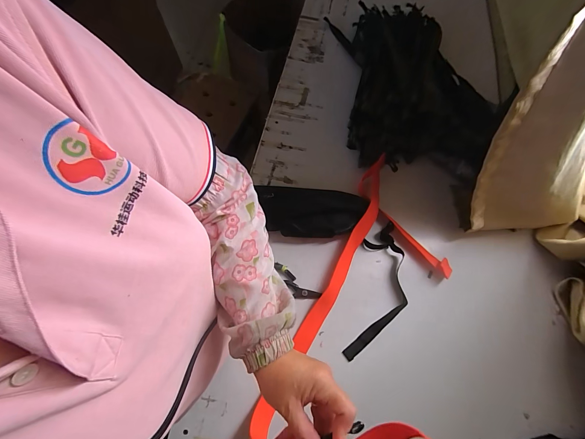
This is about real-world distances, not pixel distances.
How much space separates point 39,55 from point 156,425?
0.271m

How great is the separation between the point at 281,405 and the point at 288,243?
0.379 meters

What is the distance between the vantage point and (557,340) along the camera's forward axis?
0.566 m

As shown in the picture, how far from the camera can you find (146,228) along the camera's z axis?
0.690 ft

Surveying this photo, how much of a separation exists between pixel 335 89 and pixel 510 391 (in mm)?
834

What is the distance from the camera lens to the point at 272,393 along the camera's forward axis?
0.287 meters

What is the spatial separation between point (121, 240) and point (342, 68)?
82.0cm

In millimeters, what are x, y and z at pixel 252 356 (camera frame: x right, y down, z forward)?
(-44, 152, 298)

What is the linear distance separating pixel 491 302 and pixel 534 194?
249mm

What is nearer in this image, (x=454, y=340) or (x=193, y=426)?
(x=193, y=426)

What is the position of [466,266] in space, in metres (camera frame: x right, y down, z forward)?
(0.405, 0.110, 0.618)

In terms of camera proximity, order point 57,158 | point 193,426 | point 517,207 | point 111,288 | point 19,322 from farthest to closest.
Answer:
1. point 517,207
2. point 193,426
3. point 111,288
4. point 57,158
5. point 19,322

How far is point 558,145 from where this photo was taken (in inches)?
16.64

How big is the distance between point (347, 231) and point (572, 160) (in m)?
0.408

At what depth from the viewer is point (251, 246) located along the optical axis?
12.72 inches

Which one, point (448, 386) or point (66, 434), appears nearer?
point (66, 434)

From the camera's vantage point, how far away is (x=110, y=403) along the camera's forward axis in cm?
19.3

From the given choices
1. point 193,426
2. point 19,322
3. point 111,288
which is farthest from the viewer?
point 193,426

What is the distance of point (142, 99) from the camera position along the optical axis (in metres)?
0.218

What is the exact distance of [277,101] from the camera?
785 millimetres

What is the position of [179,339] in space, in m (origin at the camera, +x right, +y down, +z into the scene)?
(-0.104, 0.111, 0.250)

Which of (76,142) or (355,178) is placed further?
(355,178)

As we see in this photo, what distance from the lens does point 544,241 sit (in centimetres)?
61.5
